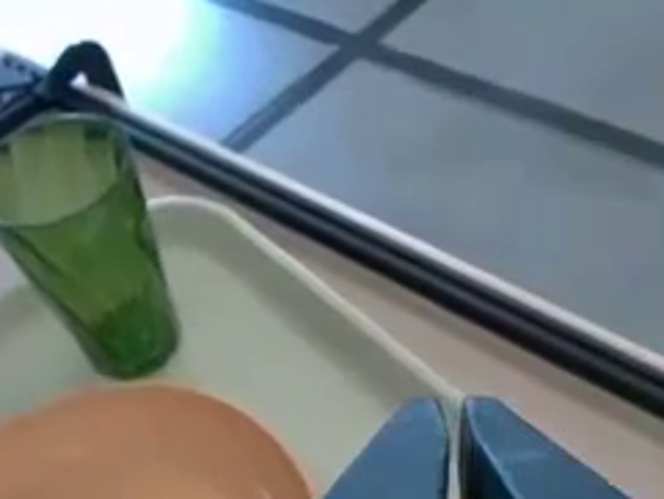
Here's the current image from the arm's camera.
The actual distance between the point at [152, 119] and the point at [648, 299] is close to 127 centimeters.
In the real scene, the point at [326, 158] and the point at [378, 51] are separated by 44 centimeters, point to point.
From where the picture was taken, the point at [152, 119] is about 77 centimeters away.
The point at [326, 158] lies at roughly 218 centimeters from the camera.
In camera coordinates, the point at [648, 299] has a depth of 175 centimeters.
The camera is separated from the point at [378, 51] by 246 centimeters.
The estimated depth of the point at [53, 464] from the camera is 52 centimeters.
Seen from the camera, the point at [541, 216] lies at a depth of 195 centimeters.
